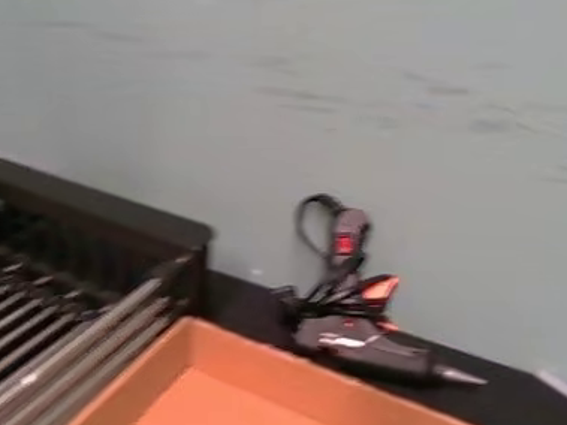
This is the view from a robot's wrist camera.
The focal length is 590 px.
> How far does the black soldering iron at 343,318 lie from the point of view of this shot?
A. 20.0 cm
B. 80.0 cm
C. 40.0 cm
C
